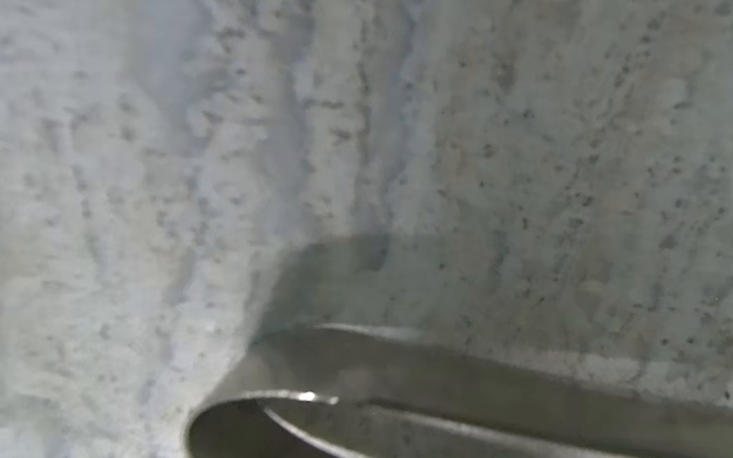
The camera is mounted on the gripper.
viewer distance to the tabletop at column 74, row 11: 3 inches
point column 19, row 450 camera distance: 4 inches
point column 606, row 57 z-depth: 3 inches
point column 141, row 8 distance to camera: 3 inches
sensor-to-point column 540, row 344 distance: 3 inches
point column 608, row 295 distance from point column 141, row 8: 3 inches
